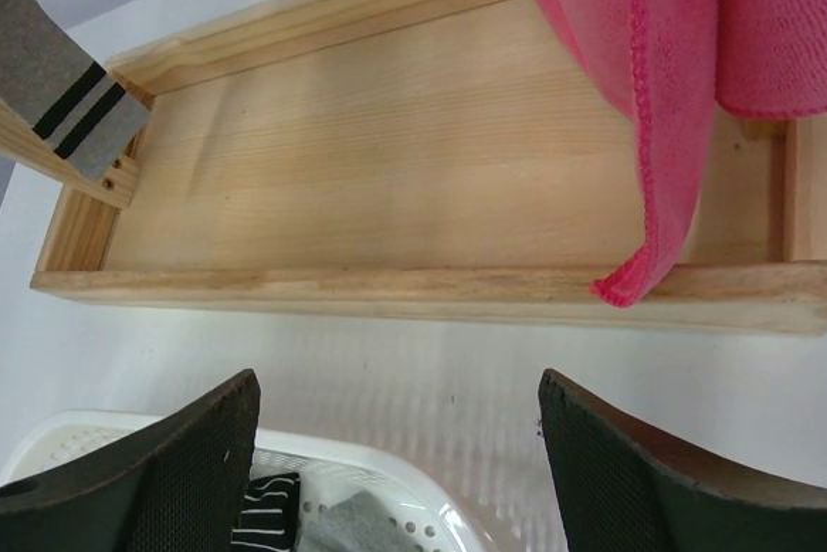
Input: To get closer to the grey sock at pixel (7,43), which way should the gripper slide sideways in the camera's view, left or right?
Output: left
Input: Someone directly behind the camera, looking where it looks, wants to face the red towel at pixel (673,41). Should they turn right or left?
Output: right
